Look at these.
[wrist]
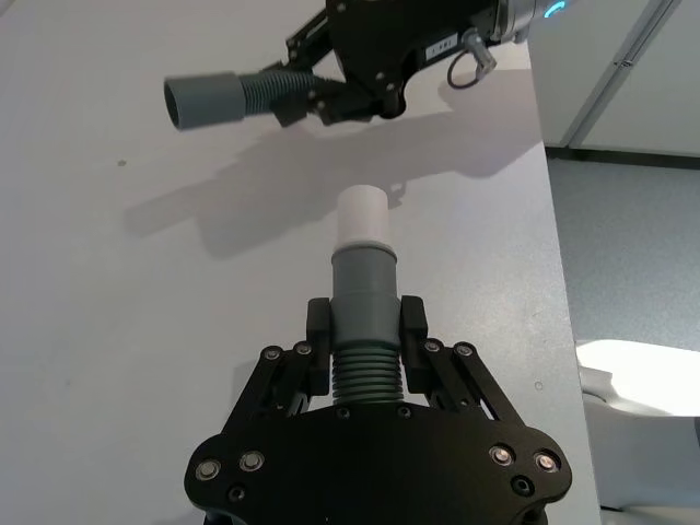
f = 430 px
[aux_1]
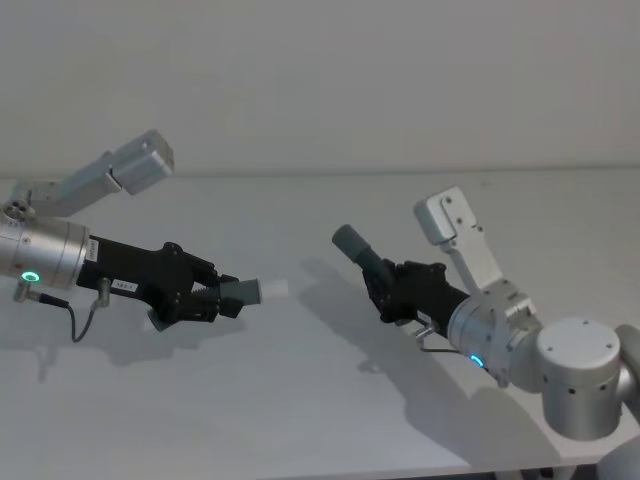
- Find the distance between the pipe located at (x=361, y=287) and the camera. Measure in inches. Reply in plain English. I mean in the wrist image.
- Seen from the camera, the pipe located at (x=361, y=287) lies at a depth of 7 inches.
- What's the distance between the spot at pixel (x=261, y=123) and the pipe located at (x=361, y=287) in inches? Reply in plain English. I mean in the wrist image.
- A straight line from the spot at pixel (x=261, y=123) to the pipe located at (x=361, y=287) would be 9 inches long.
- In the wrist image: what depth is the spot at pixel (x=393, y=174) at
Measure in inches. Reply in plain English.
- The range from the camera to the spot at pixel (x=393, y=174) is 13 inches.
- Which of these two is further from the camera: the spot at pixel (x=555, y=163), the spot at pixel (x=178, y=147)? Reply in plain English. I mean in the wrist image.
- Out of the spot at pixel (x=555, y=163) and the spot at pixel (x=178, y=147), the one further from the camera is the spot at pixel (x=555, y=163).
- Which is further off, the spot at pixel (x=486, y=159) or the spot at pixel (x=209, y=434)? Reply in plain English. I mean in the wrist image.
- Comparing how far the spot at pixel (x=486, y=159) and the spot at pixel (x=209, y=434) are from the camera, the farther is the spot at pixel (x=486, y=159).
